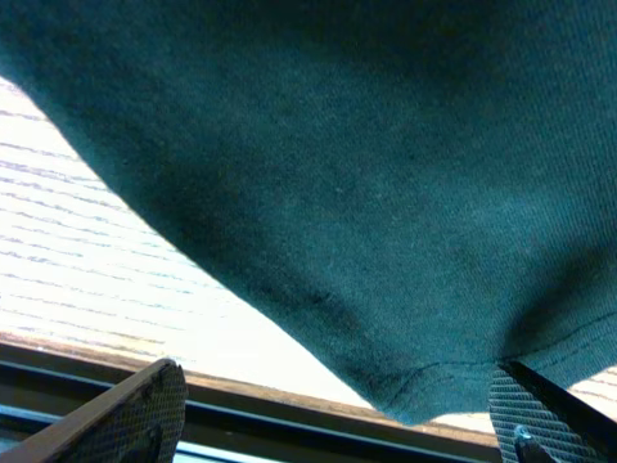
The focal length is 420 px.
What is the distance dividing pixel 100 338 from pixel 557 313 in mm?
135

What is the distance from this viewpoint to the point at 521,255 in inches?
3.48

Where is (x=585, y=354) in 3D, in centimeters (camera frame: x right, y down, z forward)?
(7.3, 3.2, 10.4)

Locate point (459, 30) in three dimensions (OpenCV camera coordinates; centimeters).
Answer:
(2.3, -3.0, 6.1)

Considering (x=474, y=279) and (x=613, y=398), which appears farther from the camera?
(x=613, y=398)

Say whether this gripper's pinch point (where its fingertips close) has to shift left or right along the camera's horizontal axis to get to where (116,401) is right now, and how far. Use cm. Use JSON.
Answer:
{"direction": "left", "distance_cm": 3.9}

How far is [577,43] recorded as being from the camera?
0.059m

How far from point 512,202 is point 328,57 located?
45mm

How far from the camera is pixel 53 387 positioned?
146 millimetres

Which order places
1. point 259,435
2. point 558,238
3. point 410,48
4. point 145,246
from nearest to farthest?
point 410,48, point 558,238, point 145,246, point 259,435

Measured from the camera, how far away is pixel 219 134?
0.080m

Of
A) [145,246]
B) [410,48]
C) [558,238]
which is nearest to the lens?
[410,48]

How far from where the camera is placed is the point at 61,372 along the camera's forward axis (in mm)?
146

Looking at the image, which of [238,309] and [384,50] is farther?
[238,309]

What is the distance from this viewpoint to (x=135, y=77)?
0.242ft

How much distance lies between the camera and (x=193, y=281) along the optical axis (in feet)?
0.368

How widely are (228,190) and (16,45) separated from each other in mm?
43

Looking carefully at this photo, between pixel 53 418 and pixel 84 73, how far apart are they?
0.119 m

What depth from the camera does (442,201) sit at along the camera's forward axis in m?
0.083

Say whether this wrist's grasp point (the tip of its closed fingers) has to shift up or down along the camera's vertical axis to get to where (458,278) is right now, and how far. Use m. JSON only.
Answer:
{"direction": "up", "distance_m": 0.024}

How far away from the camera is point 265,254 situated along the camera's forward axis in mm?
98

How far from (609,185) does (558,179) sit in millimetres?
10

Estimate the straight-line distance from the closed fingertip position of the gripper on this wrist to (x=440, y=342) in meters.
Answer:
0.031

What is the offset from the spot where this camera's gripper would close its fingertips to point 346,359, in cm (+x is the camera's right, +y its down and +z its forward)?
(0.4, 0.2, 2.2)

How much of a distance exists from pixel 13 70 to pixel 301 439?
13.4 cm

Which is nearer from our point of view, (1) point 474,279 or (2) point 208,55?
(2) point 208,55

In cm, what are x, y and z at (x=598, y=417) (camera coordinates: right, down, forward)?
(4.6, 3.0, 6.3)
